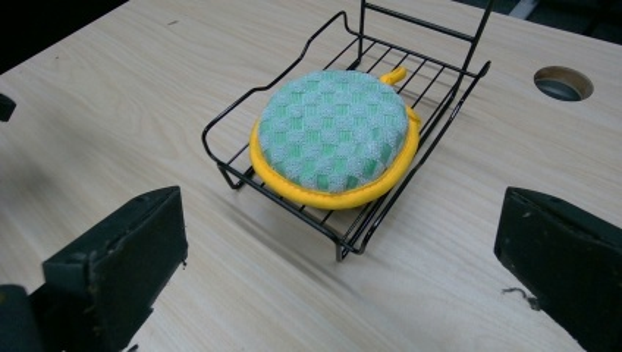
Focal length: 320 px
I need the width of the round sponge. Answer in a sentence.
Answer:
The width across the round sponge works out to 105 mm.
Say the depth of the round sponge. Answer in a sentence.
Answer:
By my estimate, the round sponge is 209 mm from the camera.
